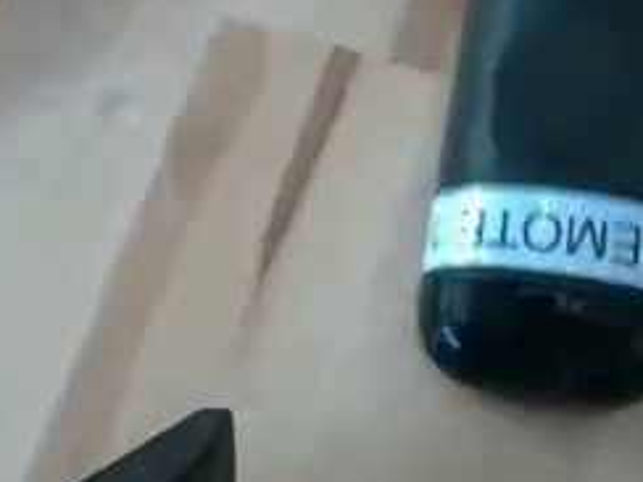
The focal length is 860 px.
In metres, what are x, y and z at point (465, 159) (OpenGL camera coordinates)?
(0.024, 0.013, -0.140)

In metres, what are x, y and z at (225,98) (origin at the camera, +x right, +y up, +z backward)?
(-0.018, 0.027, -0.165)

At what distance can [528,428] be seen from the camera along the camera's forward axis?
0.466 feet

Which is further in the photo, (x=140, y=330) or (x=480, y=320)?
(x=140, y=330)

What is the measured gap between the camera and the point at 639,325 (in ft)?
0.420

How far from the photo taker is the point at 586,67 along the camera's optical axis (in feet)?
0.455

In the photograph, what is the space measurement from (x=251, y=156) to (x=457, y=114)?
0.129ft

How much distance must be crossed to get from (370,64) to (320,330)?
0.052m

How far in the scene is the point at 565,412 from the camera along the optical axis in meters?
0.142

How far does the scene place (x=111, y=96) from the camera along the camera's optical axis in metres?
0.167

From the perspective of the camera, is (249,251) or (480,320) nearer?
(480,320)

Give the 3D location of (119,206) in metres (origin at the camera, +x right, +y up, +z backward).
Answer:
(-0.037, 0.006, -0.160)

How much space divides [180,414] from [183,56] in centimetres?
6.9

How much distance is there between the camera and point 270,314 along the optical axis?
0.151m

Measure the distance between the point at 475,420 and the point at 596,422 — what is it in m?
0.021

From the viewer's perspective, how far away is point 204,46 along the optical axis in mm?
169

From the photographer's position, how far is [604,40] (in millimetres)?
140

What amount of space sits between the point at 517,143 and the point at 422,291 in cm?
2.8

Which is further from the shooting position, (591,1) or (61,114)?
(61,114)

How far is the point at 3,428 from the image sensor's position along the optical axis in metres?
0.148
